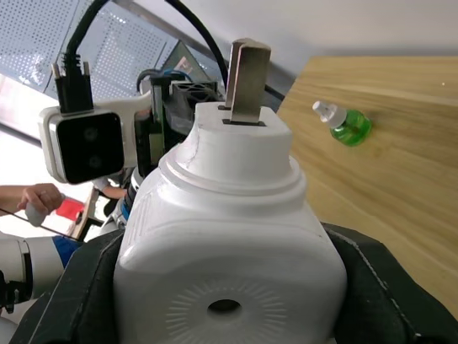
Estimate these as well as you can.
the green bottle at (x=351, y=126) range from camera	0.43 meters
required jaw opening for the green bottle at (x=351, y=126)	0.04 meters
